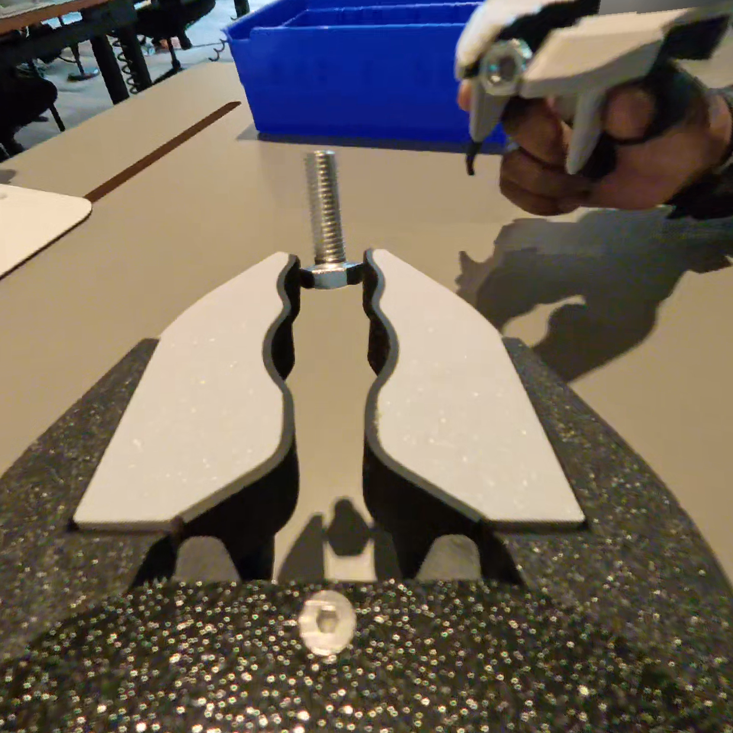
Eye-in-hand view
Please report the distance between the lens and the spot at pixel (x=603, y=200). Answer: Somewhere near 27.6 centimeters.
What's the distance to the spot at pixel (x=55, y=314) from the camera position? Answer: The camera is 29.6 centimeters from the spot at pixel (x=55, y=314).
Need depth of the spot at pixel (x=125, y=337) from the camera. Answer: It's 28.0 centimeters away.
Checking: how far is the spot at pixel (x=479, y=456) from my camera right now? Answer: The spot at pixel (x=479, y=456) sits about 7.7 centimeters away.
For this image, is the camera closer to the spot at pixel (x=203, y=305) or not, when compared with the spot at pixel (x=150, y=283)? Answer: Yes.
